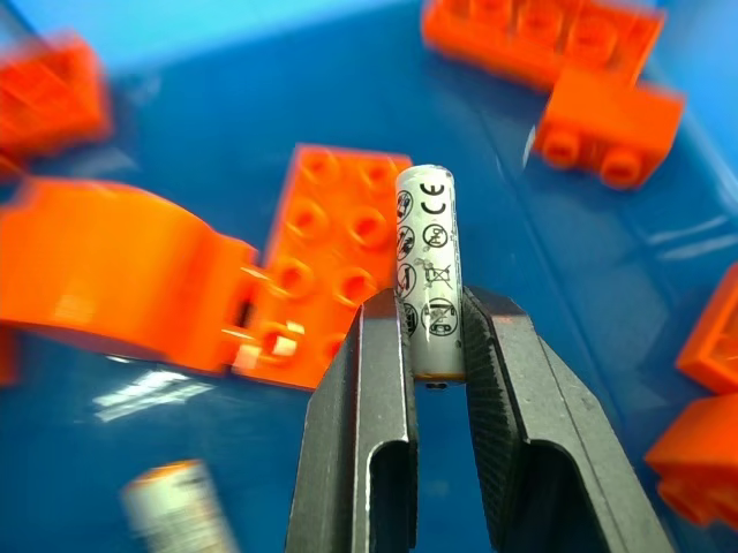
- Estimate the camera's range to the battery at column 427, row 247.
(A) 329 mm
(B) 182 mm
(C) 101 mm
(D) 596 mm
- (C) 101 mm
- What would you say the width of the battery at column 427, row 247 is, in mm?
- 14 mm.
